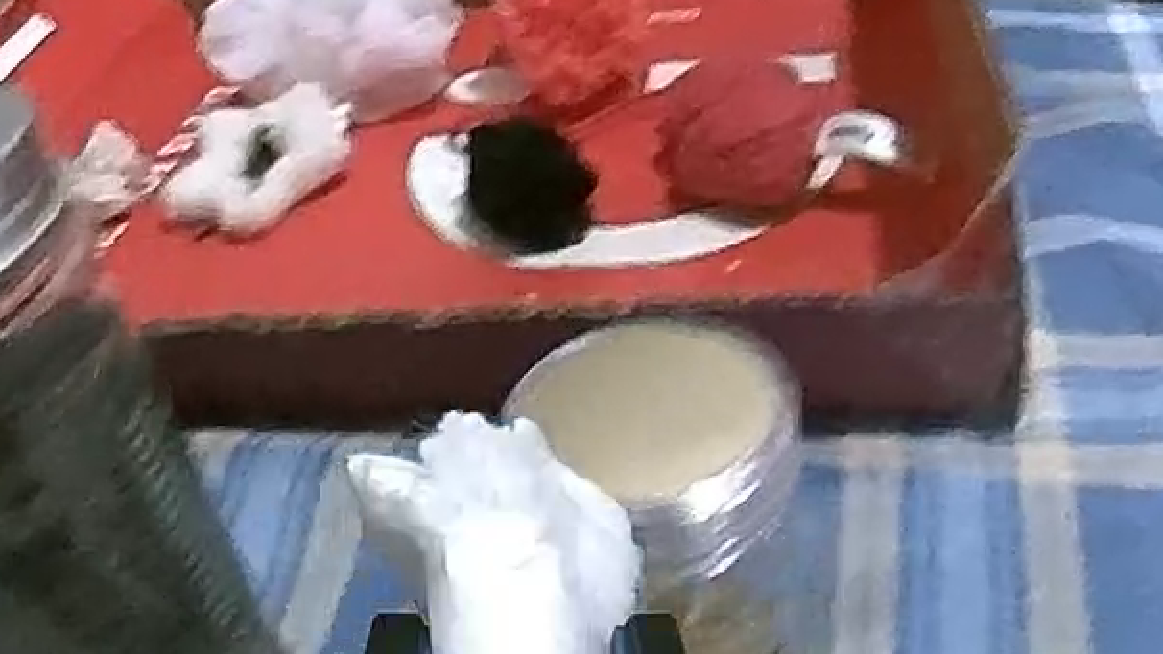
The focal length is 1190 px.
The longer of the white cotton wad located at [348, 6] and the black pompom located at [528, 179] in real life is the white cotton wad.
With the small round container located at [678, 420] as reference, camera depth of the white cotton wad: farther.
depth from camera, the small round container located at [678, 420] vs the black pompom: closer
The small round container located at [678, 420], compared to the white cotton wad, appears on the right side in the image.
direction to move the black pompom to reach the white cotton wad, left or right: left
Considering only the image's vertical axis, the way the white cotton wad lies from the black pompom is up.
